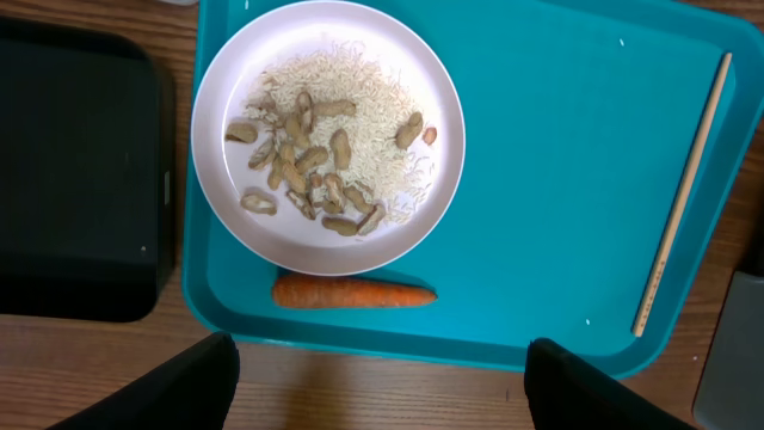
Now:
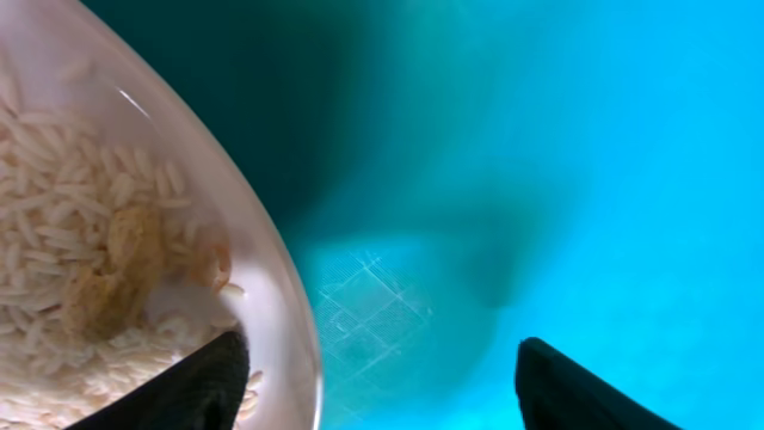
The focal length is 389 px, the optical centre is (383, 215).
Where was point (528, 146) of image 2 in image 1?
[535, 119]
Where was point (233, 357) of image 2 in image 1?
on the gripper
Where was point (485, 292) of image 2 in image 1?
[518, 172]
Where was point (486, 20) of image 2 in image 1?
[524, 80]
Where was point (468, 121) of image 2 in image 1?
[517, 108]
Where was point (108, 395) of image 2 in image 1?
[395, 181]
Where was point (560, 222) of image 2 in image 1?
[545, 148]
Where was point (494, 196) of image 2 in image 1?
[523, 134]
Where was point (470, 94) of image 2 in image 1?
[518, 100]
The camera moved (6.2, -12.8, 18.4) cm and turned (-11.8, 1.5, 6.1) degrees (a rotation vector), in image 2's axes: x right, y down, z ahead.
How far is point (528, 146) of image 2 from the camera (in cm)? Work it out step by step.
Same point in image 1: (535, 119)
Lens distortion: small
With the camera's turn undone = (535, 119) rotated by (11.8, -1.5, -6.1) degrees = (519, 13)
Shift in y = 13 − 146 = -133 px
Pixels from centre = 13 − 215 = -202 px
Depth = (focal length × move down − pixels from centre × move ahead) / shift = (389 × (-12.8) − (-202) × 18.4) / (-133) = (-4979.2 − (-3716.8)) / (-133) = -1262.4 / (-133) = 9.5 cm
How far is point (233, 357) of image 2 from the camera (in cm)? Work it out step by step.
Same point in image 1: it moves with the camera, so can't triangulate
Estimated depth ≈ 9.0 cm
